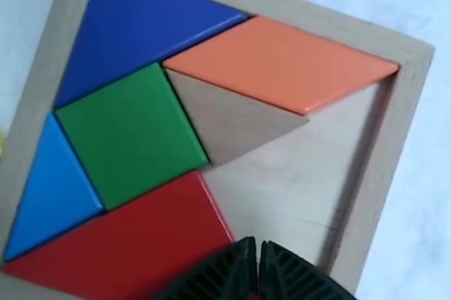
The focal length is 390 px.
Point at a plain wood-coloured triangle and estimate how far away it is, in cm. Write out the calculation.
Location: (232, 121)
Edges: (213, 166), (239, 94)
Span in pixels = sqrt((239 - 213)^2 + (166 - 94)^2) = 77 px
Real span ≈ 2.8 cm
Depth = focal length * real span / span in pixels = 390 * 2.8 / 77 = 14.2 cm
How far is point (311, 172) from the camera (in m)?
0.145
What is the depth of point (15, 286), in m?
0.136
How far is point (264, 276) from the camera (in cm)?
12.3
